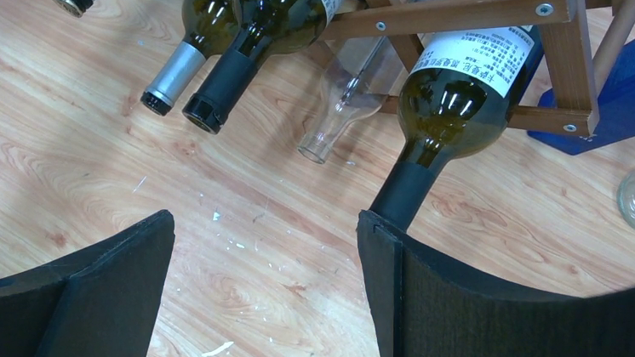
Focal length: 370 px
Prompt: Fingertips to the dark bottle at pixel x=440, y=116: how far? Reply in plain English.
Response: Distance from the fingertips to the dark bottle at pixel x=440, y=116: 151 mm.

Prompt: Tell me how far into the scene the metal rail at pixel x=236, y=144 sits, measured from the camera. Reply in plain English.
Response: I can't tell, because I don't see any metal rail.

